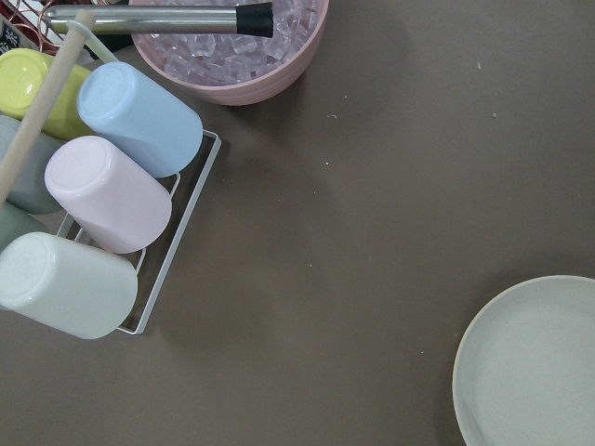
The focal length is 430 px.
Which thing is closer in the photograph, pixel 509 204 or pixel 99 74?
pixel 99 74

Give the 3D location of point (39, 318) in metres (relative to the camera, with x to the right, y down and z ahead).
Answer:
(-0.185, 0.067, 0.309)

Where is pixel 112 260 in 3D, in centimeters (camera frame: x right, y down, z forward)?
(-15.1, 2.8, 35.1)

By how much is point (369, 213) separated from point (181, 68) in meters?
0.240

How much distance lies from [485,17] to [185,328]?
18.27 inches

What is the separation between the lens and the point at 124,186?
1.083ft

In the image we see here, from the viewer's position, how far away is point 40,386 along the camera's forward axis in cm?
44.1

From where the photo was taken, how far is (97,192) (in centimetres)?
31.3

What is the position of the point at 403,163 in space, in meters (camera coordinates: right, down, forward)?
(0.109, -0.064, 0.448)

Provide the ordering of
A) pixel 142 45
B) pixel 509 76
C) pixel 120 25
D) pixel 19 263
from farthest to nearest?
pixel 509 76
pixel 142 45
pixel 120 25
pixel 19 263

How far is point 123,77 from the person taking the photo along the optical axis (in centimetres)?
32.4

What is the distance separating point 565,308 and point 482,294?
7.2 cm

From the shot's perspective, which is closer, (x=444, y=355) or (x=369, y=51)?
(x=444, y=355)

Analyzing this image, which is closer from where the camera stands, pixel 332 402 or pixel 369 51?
pixel 332 402

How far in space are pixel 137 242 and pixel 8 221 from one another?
0.101 metres

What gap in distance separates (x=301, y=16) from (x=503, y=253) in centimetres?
31.3

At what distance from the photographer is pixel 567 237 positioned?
411 millimetres

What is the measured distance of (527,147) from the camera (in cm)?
43.6

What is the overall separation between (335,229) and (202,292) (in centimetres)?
15.1

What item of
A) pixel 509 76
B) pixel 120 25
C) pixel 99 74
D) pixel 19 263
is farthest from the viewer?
pixel 509 76

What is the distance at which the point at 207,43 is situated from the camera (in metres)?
0.443

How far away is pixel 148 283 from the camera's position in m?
0.451

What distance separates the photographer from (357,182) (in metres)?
0.450
